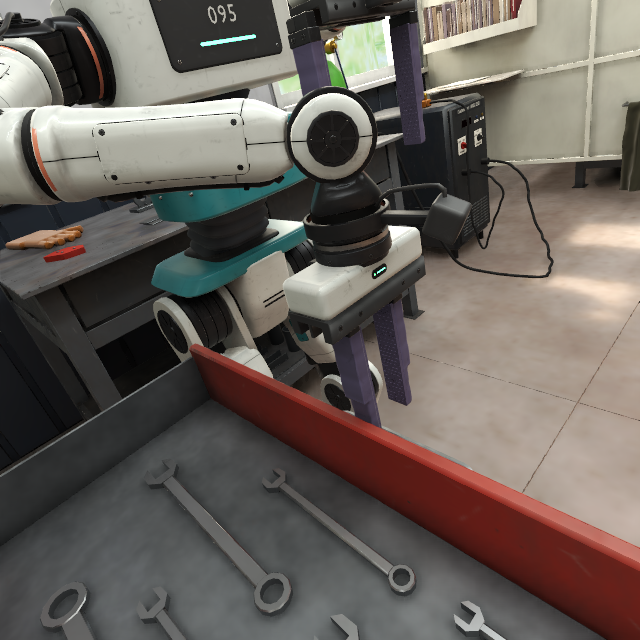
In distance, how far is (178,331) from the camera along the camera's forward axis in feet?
2.723

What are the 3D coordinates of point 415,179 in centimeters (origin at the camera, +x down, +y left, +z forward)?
(-82.3, -55.9, 255.4)

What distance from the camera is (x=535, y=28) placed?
2690 millimetres

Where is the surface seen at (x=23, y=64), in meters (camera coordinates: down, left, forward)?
(-0.273, 0.317, 0.466)

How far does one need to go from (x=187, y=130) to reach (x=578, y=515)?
128.6cm

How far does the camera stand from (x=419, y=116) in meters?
0.496

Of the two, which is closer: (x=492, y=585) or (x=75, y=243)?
(x=492, y=585)

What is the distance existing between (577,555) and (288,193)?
4.510 ft

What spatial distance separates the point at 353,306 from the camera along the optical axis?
339mm

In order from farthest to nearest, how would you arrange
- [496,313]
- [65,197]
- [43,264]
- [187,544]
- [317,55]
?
1. [496,313]
2. [43,264]
3. [187,544]
4. [317,55]
5. [65,197]

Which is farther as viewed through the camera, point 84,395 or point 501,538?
point 84,395

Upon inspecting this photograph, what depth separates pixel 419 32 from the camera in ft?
10.448

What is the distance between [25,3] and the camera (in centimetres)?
161.9

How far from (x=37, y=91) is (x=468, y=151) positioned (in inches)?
88.75

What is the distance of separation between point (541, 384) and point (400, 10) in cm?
144.3

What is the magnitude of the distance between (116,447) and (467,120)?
91.17 inches

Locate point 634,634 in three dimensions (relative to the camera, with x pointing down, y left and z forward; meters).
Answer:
(0.198, -0.198, 0.274)

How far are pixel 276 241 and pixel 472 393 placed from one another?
1.067 meters

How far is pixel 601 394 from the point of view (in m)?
1.457

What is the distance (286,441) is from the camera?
0.525 metres

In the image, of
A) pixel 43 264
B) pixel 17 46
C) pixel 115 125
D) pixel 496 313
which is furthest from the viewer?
pixel 496 313

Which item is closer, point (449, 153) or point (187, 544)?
point (187, 544)

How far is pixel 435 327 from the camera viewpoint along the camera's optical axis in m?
2.046
